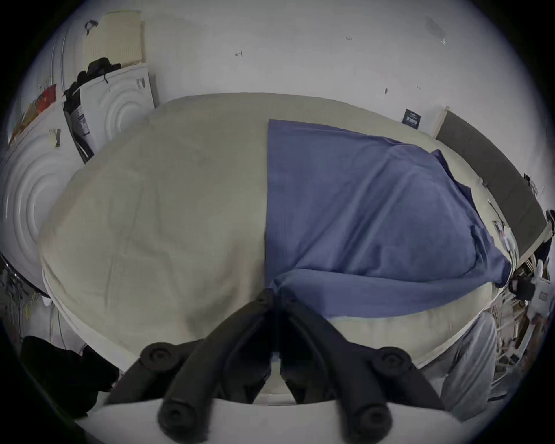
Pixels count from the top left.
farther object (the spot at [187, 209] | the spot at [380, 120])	The spot at [380, 120].
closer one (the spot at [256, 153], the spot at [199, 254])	The spot at [199, 254].
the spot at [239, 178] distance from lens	22 centimeters.
